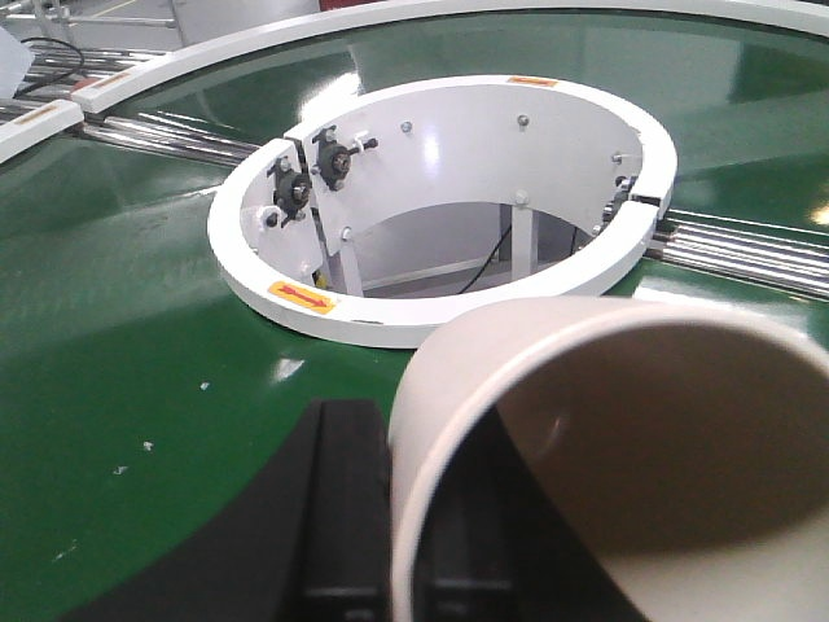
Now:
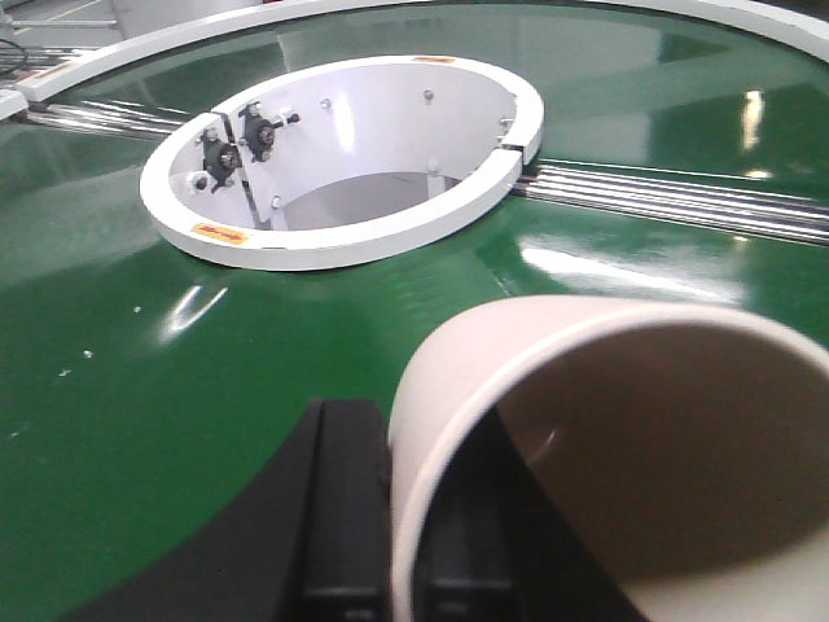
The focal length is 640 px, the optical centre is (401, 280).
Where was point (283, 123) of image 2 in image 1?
[359, 149]
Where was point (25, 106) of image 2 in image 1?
[81, 119]
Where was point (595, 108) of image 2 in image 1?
[730, 147]
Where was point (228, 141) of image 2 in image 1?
[301, 171]
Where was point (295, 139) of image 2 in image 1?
[371, 166]
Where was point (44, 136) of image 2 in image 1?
[102, 154]
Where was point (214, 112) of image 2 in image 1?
[287, 137]
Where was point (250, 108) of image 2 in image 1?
[325, 133]
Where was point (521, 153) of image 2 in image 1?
[657, 207]
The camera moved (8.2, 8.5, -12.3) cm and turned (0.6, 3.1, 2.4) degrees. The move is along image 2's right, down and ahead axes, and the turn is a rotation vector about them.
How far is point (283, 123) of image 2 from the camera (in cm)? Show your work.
Match in image 1: (359, 149)
Lens distortion: small
Without the rotation = (359, 149) rotated by (-0.6, -3.1, -2.4) degrees = (319, 158)
Disparity in x = 319 - 283 = 36 px
Pixels from centre = 319 - 401 = -82 px
Depth = (focal length * move right - pixels from centre * move ahead) / disparity = (640 * 8.2 - (-82) * (-12.3)) / 36 = (5248 - 1008.6) / 36 = 4239.4 / 36 = 117.8 cm
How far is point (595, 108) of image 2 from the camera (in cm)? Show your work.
Match in image 1: (730, 147)
Lens distortion: small
Without the rotation = (730, 147) rotated by (-0.6, -3.1, -2.4) degrees = (681, 145)
Disparity in x = 681 - 595 = 86 px
Pixels from centre = 681 - 401 = 280 px
Depth = (focal length * move right - pixels from centre * move ahead) / disparity = (640 * 8.2 - 280 * (-12.3)) / 86 = (5248 - (-3444)) / 86 = 8692 / 86 = 101.1 cm
